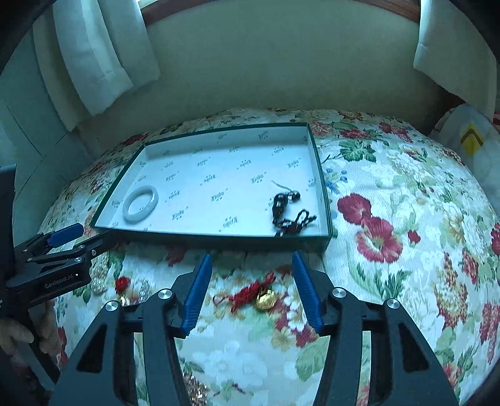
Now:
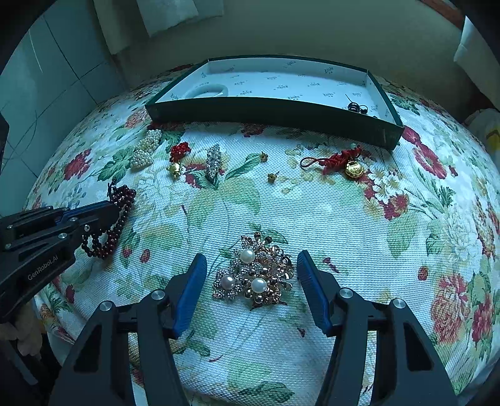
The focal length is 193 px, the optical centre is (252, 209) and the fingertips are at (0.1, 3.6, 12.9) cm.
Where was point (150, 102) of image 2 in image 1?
[92, 220]
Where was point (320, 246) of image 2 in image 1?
[229, 375]
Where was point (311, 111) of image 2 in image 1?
[223, 241]
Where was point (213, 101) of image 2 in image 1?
[139, 233]
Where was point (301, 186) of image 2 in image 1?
[213, 324]
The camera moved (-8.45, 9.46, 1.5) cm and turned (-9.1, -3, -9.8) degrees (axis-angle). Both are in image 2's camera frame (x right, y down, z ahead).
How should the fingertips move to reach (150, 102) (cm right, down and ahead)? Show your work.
Same point in image 1: (92, 220)
Lens distortion: too large to triangulate
Estimated depth ~ 21.9 cm
Right of the camera ~ -14.9 cm
Down from the camera ~ -15.6 cm
From the fingertips = (right, down, depth) - fingertips = (-14.9, -15.6, 21.9) - (0.1, 3.6, 12.9) = (-15.0, -19.2, 9.0) cm
Between the fingers? no
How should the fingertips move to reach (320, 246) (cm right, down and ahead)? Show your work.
Same point in image 1: (229, 375)
Lens distortion: too large to triangulate
Estimated depth ~ 12.8 cm
Right of the camera ~ 4.8 cm
Down from the camera ~ 2.6 cm
From the fingertips = (right, down, depth) - fingertips = (4.8, 2.6, 12.8) - (0.1, 3.6, 12.9) = (4.7, -1.0, -0.1) cm
Between the fingers? maybe
